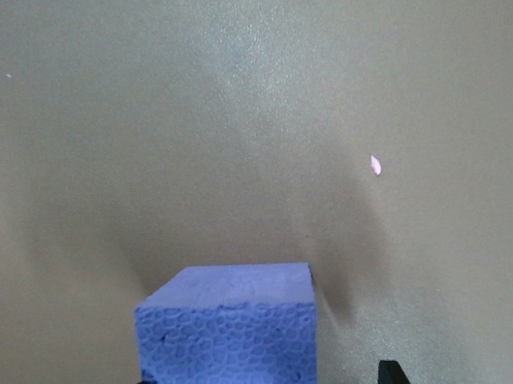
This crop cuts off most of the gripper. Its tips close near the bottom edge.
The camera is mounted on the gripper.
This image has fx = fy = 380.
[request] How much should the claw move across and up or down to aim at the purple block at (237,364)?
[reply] 0.7 centimetres to the left, 2.5 centimetres up.
